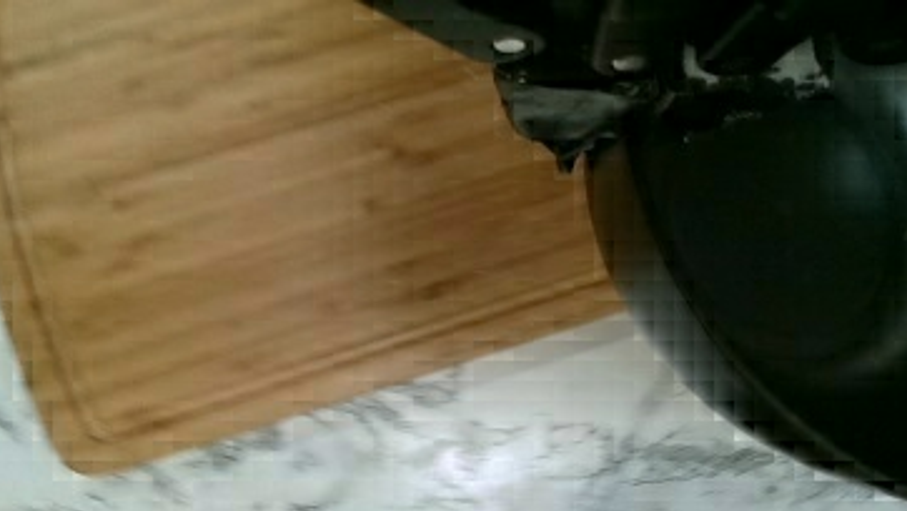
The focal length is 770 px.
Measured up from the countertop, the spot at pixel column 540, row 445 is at zero centimetres.
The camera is thirty-eight centimetres above the countertop.
